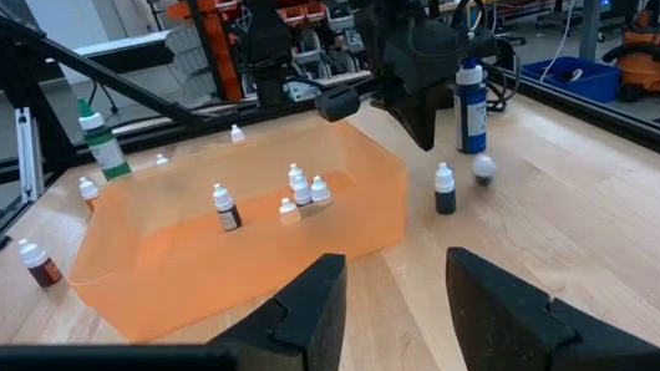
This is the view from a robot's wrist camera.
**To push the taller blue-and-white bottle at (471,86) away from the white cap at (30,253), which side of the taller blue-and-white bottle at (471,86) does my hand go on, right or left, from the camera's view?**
Left.

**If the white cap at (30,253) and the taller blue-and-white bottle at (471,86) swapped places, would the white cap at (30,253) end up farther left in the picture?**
No.

